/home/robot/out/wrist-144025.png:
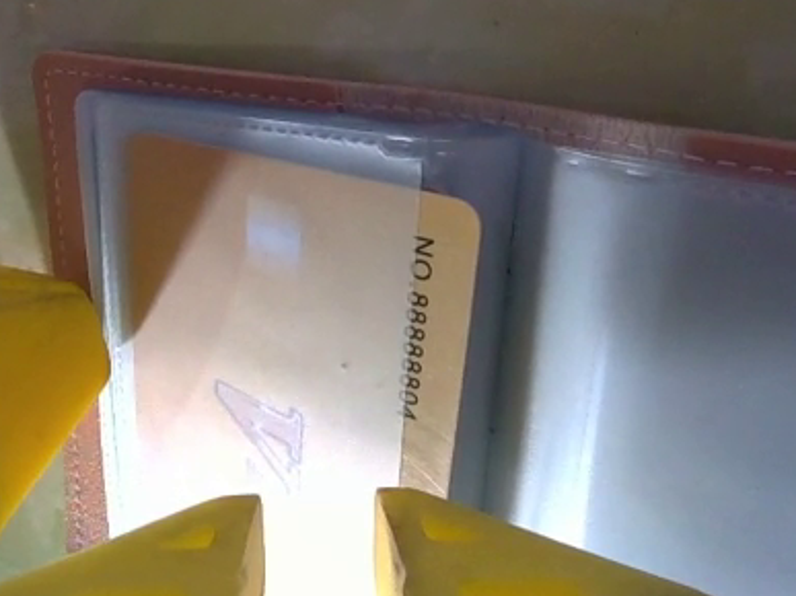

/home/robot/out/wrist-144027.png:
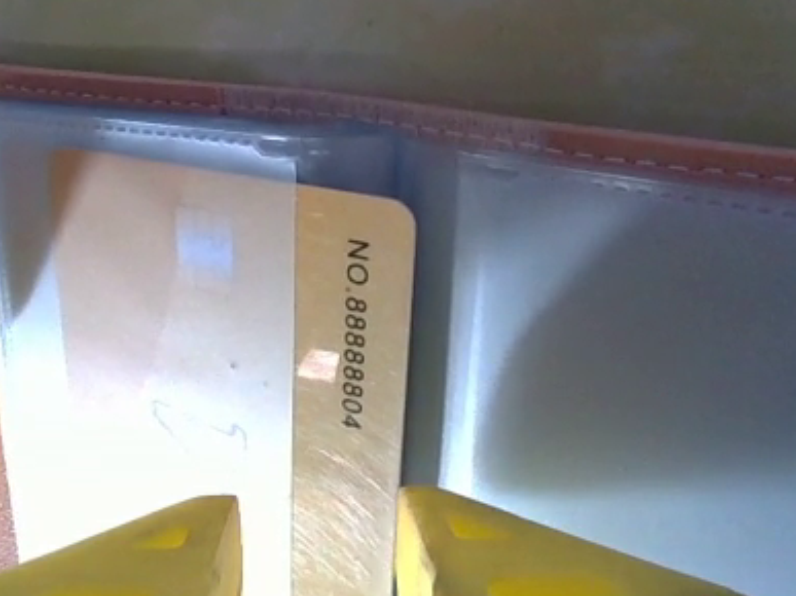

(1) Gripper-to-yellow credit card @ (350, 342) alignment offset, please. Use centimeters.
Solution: 0.4 cm to the right; 1.7 cm up
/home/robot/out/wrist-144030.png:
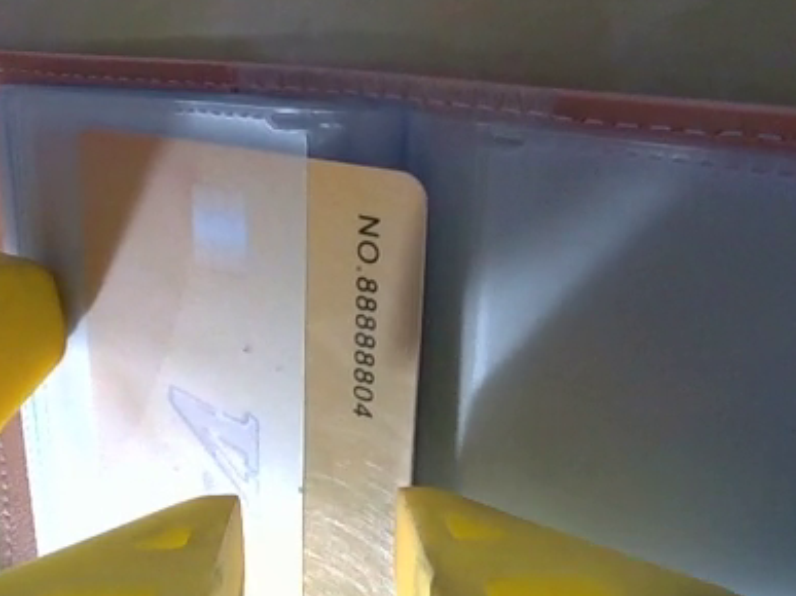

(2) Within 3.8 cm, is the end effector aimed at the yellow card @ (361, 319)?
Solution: Yes
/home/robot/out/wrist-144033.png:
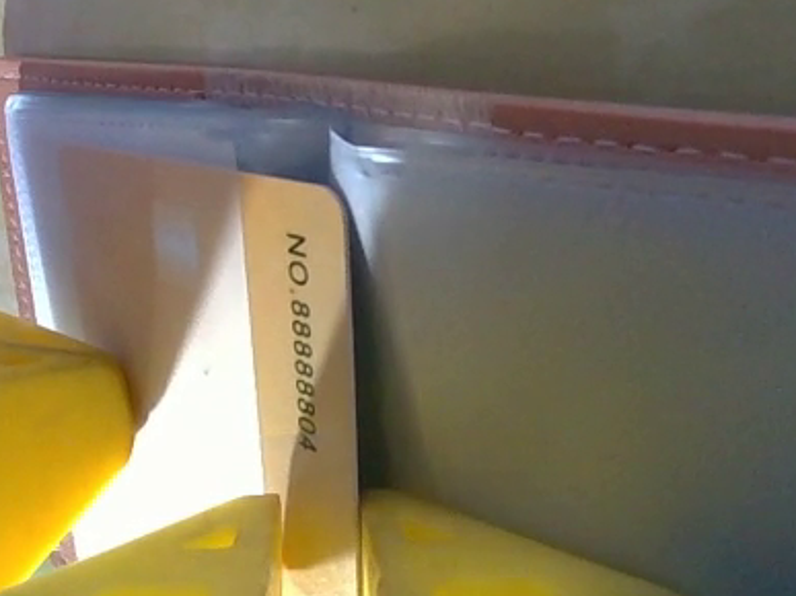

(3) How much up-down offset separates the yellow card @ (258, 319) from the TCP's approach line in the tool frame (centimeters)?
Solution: 2.3 cm up
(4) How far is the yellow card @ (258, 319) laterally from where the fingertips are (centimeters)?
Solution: 0.7 cm to the left
